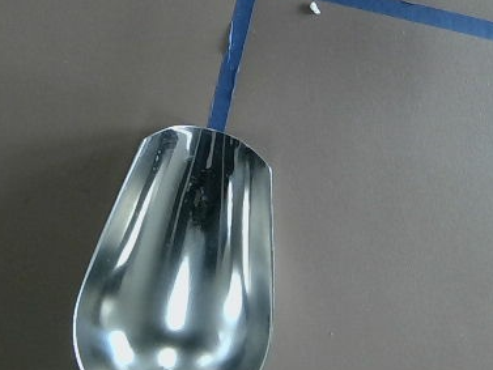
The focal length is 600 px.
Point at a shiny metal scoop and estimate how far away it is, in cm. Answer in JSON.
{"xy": [173, 317], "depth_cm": 31.5}
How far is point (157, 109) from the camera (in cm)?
33.9
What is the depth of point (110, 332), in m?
0.309
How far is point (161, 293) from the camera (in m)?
0.315
